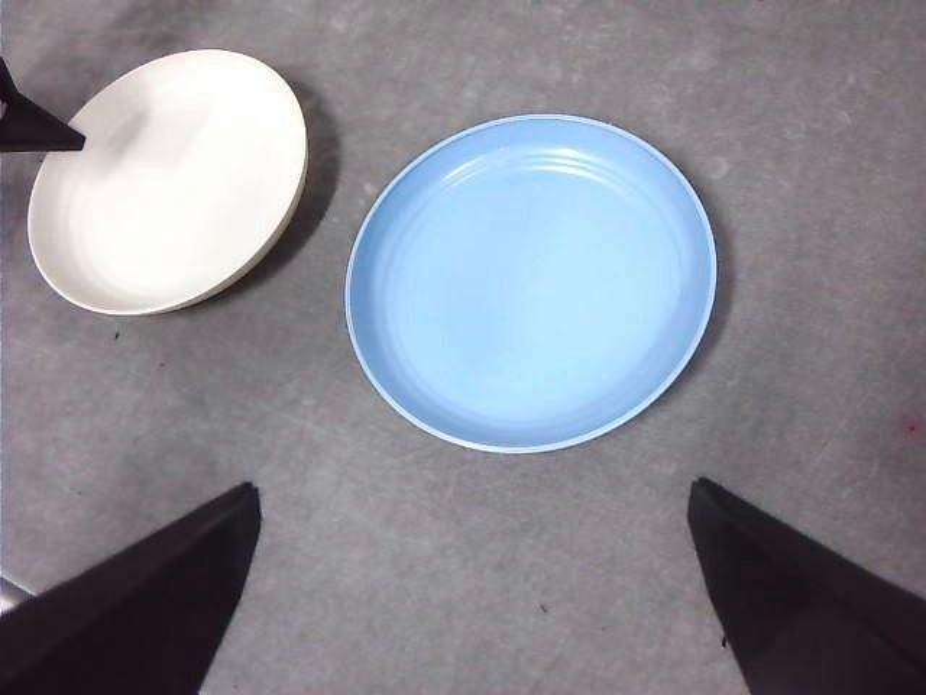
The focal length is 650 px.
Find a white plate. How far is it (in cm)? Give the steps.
Pixel: (161, 180)
Opposite edges: (60, 294), (279, 75)
Span in pixels = √((279 - 60)² + (294 - 75)²) = 310 px
Physical span ≈ 19.9 cm
Distance = focal length · physical span / span in pixels = 650 · 19.9 / 310 = 41.7 cm
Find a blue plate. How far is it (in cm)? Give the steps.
Pixel: (528, 283)
Opposite edges: (362, 368), (700, 199)
Span in pixels = √((700 - 362)² + (368 - 199)²) = 378 px
Physical span ≈ 20.1 cm
Distance = focal length · physical span / span in pixels = 650 · 20.1 / 378 = 34.6 cm
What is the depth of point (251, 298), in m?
0.414
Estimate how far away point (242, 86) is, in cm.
45.3
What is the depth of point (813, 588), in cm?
8.4
